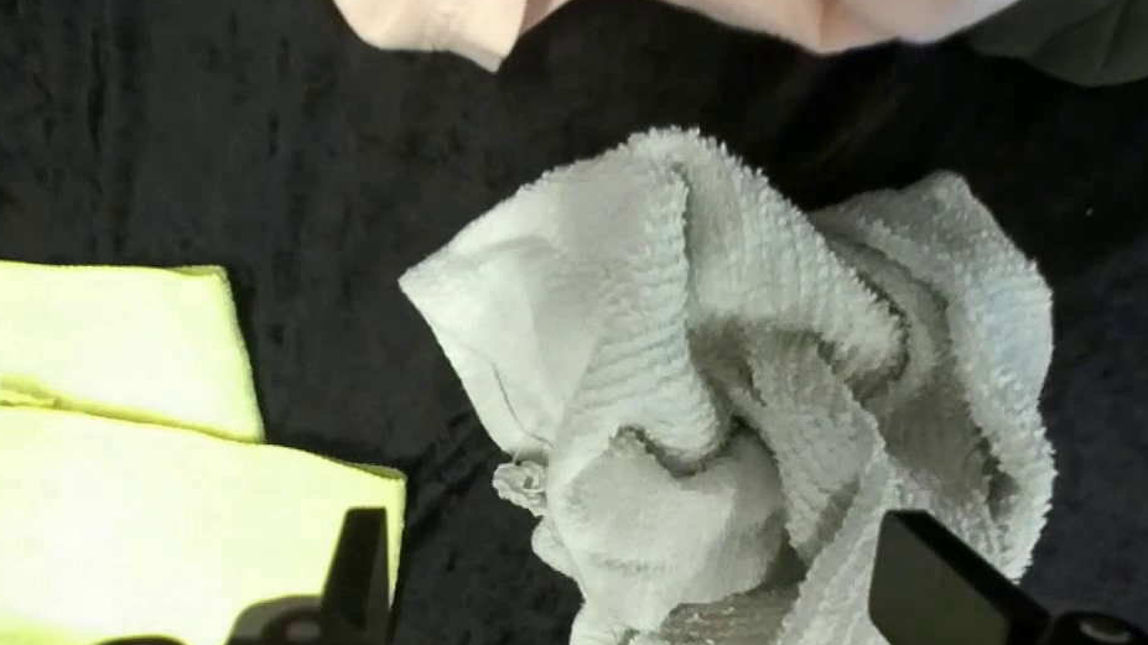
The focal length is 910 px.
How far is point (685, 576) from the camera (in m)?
0.234
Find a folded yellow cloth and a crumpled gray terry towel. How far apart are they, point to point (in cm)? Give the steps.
Folded yellow cloth: at (62, 520), depth ≈ 34.0 cm
Crumpled gray terry towel: at (718, 458), depth ≈ 23.2 cm
Offset in the image plane ≈ 21.7 cm
Depth offset = 34.0 - 23.2 = 10.8 cm
Total distance = √(offset in the image plane² + depth offset²) = √(21.7² + 10.8²) = 24.2 cm
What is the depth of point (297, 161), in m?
0.285
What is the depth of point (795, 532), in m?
0.223
